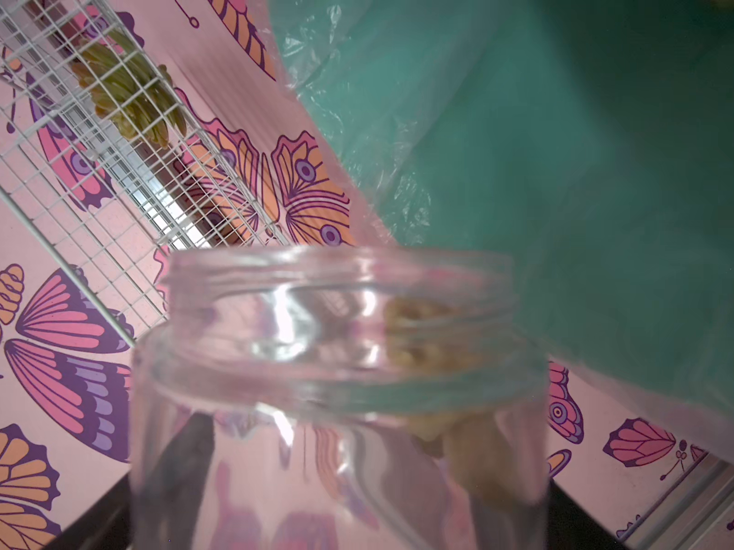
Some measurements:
Checking the spot at pixel (316, 188) against the spot at pixel (651, 461), the one with less depth is the spot at pixel (316, 188).
The range from the camera to the spot at pixel (30, 248) is 284 millimetres.
The camera sees the spot at pixel (19, 138) at a depth of 268 millimetres.
The spot at pixel (201, 206) sits 306 millimetres from the camera.
The spot at pixel (26, 177) sits 275 millimetres from the camera.
The image puts the spot at pixel (108, 337) at a depth of 306 millimetres.
The real-world distance between the spot at pixel (651, 461) and the spot at pixel (316, 188) is approximately 560 millimetres.
